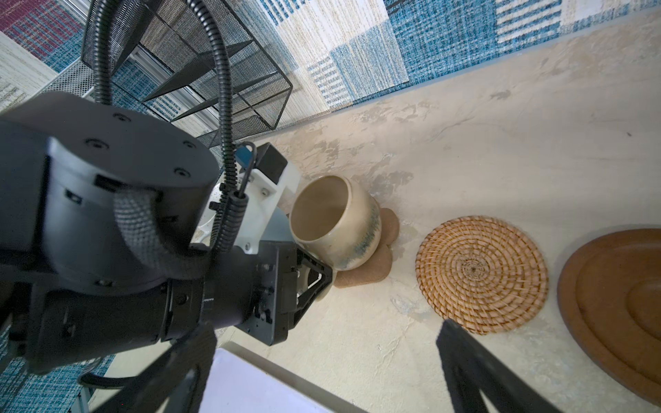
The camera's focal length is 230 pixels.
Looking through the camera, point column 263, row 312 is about 16.5 centimetres away.
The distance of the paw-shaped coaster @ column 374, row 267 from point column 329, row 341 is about 9.6 centimetres.
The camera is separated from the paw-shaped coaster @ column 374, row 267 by 28.2 centimetres.
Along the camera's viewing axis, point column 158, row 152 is 9.8 centimetres out.
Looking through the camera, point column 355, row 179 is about 38.8 centimetres away.
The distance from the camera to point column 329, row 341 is 27.5 centimetres.
